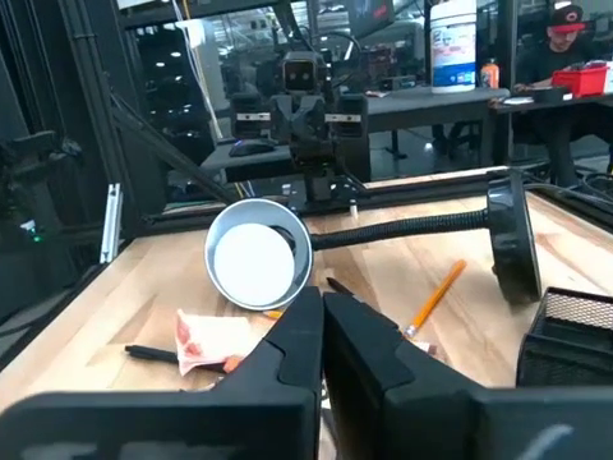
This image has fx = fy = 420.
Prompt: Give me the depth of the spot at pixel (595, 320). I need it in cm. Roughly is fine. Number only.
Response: 35

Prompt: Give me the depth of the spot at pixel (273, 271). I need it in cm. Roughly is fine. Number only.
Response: 46

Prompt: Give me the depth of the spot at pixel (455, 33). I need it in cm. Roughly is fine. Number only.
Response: 103

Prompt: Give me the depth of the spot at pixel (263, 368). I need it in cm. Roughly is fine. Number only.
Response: 6

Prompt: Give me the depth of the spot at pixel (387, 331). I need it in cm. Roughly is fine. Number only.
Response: 8

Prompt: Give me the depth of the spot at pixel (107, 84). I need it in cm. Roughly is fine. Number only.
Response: 68

